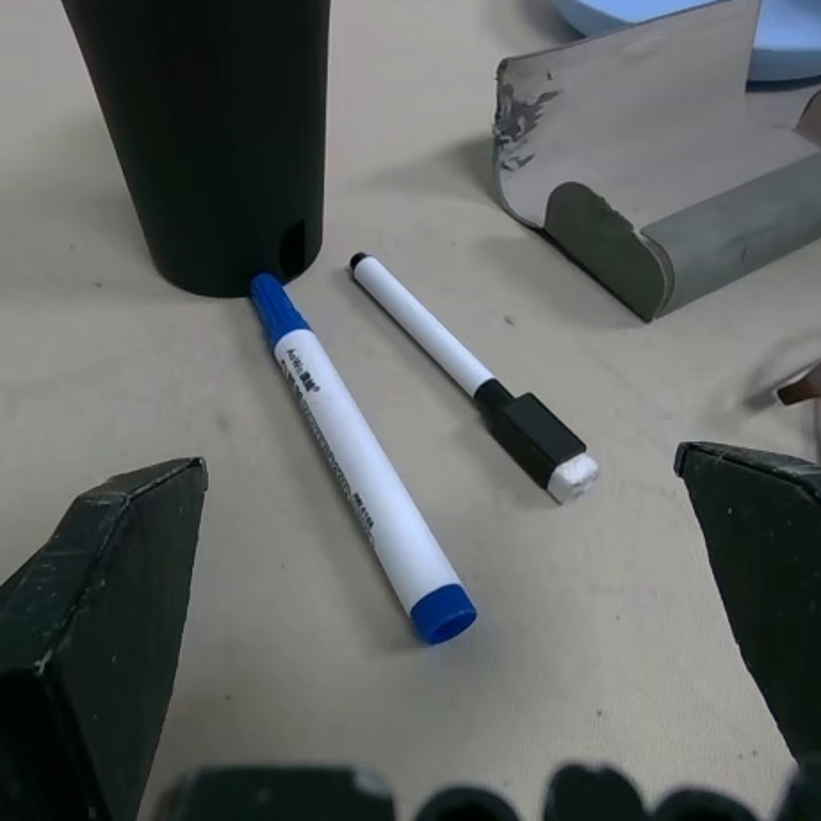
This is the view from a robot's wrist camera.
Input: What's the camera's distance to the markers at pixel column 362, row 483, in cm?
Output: Roughly 15.7 cm
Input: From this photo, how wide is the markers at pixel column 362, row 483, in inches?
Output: Roughly 0.5 in
